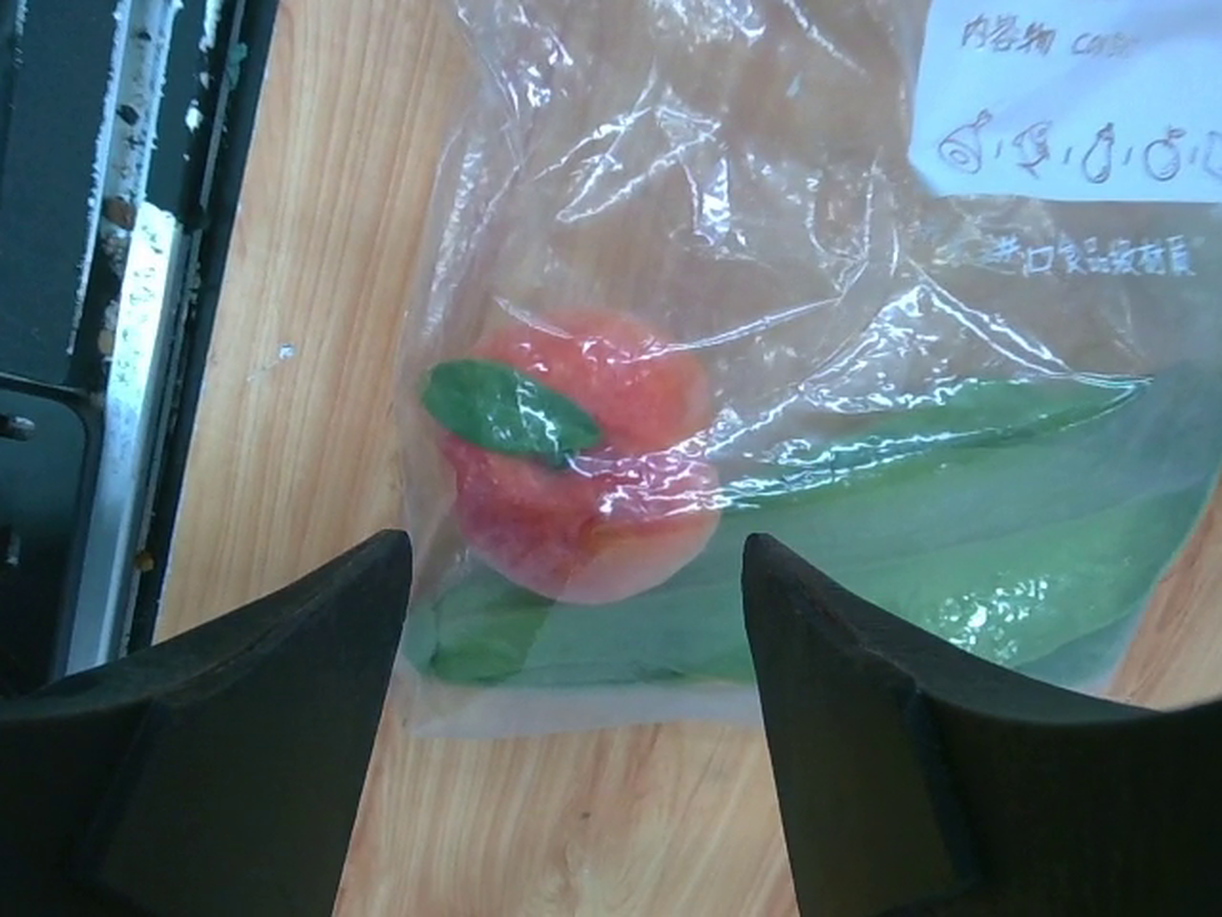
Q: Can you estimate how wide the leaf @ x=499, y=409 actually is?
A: 17 mm
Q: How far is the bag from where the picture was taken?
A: 168 mm
